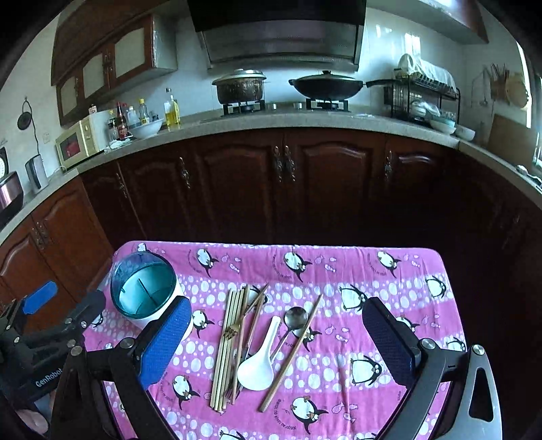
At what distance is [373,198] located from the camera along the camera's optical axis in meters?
0.815

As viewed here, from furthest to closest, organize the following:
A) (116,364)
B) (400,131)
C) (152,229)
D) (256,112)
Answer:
(152,229) > (256,112) > (400,131) > (116,364)

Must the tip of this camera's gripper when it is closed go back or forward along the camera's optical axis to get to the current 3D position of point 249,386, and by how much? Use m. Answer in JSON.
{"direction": "forward", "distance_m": 0.130}

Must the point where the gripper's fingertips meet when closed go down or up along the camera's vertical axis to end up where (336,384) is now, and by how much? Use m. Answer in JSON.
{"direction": "down", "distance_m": 0.180}

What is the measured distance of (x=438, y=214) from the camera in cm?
80.6

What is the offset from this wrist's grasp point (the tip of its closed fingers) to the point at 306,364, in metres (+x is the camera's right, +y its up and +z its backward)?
(0.051, -0.158, -0.156)

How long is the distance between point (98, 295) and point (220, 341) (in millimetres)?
247

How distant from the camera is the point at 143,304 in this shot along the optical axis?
307 mm

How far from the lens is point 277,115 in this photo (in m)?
0.635

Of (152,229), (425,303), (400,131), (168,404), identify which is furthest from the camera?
(152,229)

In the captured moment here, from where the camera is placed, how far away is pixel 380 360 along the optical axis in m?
0.265

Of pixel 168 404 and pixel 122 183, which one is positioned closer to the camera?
pixel 168 404

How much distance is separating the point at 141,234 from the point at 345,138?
1150 mm

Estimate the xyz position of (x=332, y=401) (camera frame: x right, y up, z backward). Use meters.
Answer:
(0.087, -0.234, -0.229)

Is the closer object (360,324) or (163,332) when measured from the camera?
(163,332)

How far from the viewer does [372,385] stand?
0.236 metres

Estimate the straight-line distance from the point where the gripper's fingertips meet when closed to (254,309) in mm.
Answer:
265

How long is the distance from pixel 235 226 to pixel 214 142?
40.3cm

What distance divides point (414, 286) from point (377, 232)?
0.622 meters

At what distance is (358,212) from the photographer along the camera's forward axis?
2.841ft

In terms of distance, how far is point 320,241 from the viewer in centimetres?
98.0

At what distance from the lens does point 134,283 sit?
0.310 meters

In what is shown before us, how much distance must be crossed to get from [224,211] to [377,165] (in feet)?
2.261

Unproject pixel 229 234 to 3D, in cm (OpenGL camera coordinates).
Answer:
(-21.1, 2.9, -100.1)

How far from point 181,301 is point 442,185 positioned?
1.084 m

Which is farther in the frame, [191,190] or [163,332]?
[191,190]

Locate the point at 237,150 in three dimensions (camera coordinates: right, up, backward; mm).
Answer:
(-137, 348, -742)
